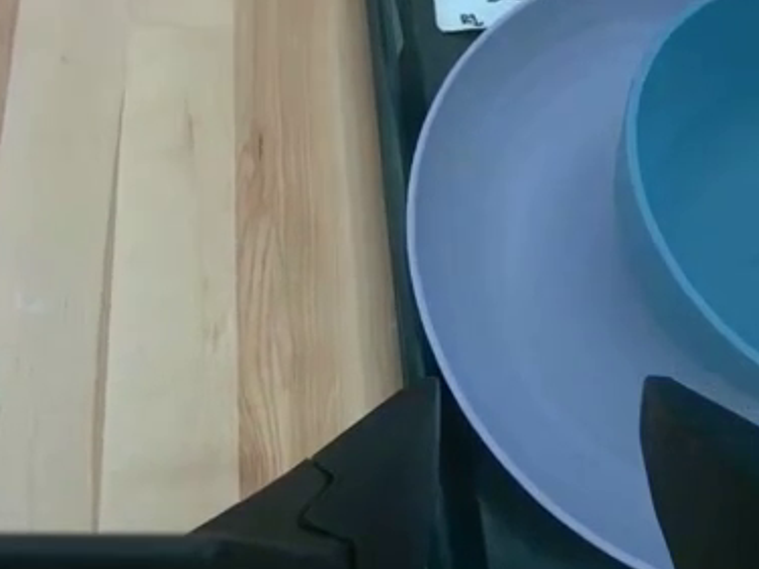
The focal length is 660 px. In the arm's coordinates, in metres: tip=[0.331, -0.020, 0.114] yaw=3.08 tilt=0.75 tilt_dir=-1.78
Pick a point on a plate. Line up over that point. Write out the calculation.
Plate: at (517, 223)
Going straight down, the gripper lands at: (461, 477)
Error right in the picture ≈ 0.019 m
Error up in the picture ≈ 0.094 m
Picture right, in the arm's axes = (cos(yaw), sin(yaw)) = (cos(3.08), sin(3.08)) = (-0.998, 0.062)
Picture up, in the arm's axes = (-sin(yaw), cos(yaw)) = (-0.062, -0.998)
Move = error right × picture right + error up × picture up = 0.019 × (-0.998, 0.062) + 0.094 × (-0.062, -0.998) = (-0.025, -0.093) m
New position = tip + move = (0.331, -0.020) + (-0.025, -0.093) = (0.306, -0.113) m
Distance to move = √((-0.025)² + (-0.093)²) = 0.096 m
Already lined up (within 0.02 m)? 0.096 ≥ 0.02, so no
